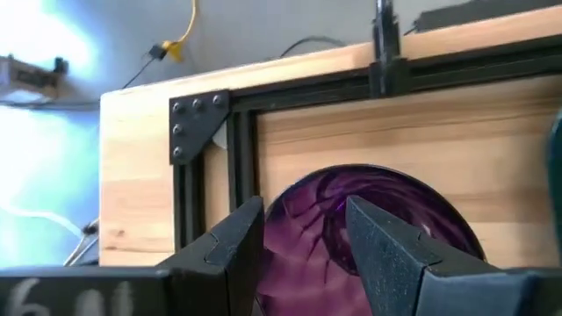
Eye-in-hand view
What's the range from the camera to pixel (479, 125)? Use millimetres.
That's 191 mm.
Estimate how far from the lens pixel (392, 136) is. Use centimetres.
Depth: 20.8 cm.
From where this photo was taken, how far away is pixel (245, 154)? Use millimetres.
Around 228 mm.
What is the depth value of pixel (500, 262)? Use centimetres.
18.2 cm, roughly.
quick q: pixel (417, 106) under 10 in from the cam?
yes
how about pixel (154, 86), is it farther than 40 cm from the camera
no
